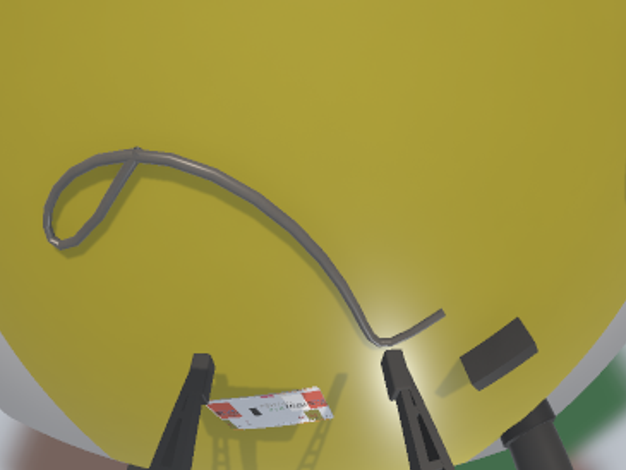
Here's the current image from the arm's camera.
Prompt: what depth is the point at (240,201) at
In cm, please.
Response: roughly 11.2 cm

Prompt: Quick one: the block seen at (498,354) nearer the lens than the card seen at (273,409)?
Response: yes

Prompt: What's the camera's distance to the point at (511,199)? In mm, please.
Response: roughly 120 mm

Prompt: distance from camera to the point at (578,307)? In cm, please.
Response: roughly 17.3 cm

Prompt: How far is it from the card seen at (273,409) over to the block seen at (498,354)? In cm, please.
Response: roughly 15.8 cm

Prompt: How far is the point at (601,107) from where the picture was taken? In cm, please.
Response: roughly 9.5 cm

